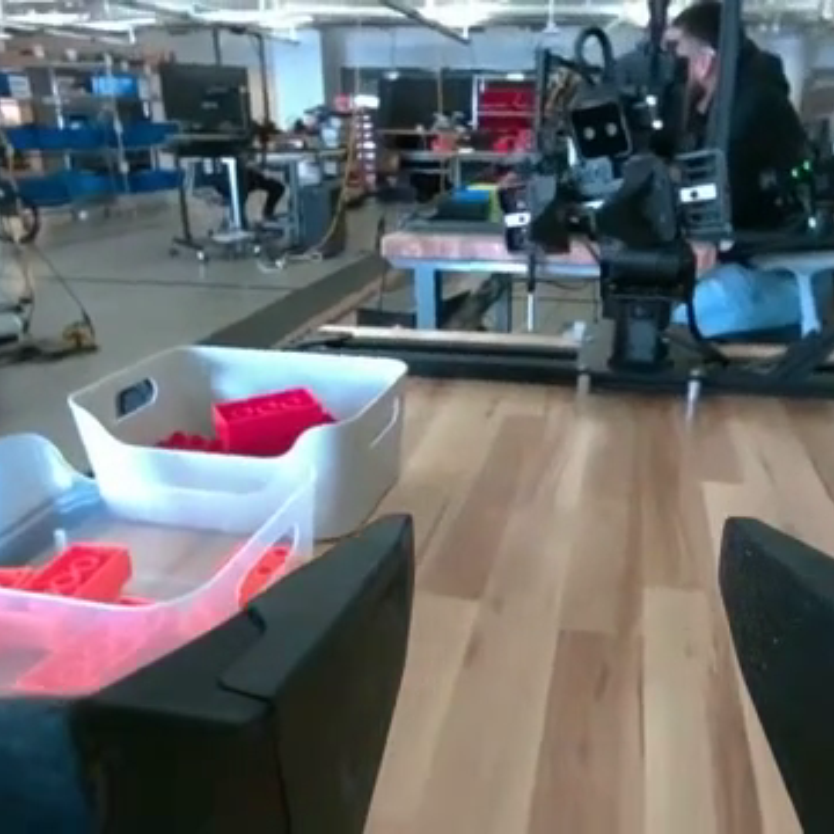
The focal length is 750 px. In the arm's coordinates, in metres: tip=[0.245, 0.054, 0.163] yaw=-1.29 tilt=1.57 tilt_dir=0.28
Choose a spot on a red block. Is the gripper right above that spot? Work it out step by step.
Red block: pixel (262, 420)
Spot straight below the gripper: below the image
Offset right in the image ≈ -0.173 m
Offset up in the image ≈ 0.364 m
Image right, in the arm's axes = (cos(yaw), sin(yaw)) = (cos(-1.29), sin(-1.29)) = (0.277, -0.961)
Image up, in the arm's axes = (-sin(yaw), cos(yaw)) = (0.961, 0.277)
Move = offset right · image right + offset up · image up = -0.173 · (0.277, -0.961) + 0.364 · (0.961, 0.277) = (0.302, 0.267) m
Target = tip + move = (0.245, 0.054) + (0.302, 0.267) = (0.547, 0.321) m
Distance to move = √(0.302² + 0.267²) = 0.403 m
Lined up (within 0.02 m)? 0.403 ≥ 0.02, so no
